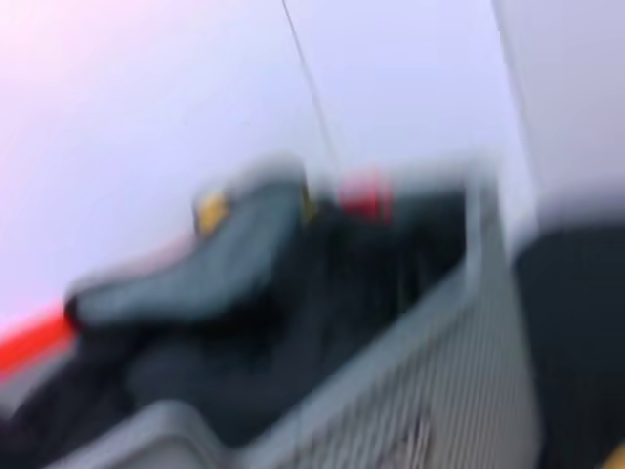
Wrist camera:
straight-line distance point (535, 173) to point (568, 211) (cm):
6.9
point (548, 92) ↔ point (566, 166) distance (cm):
10.0
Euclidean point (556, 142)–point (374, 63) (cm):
28.9
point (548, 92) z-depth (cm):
76.9
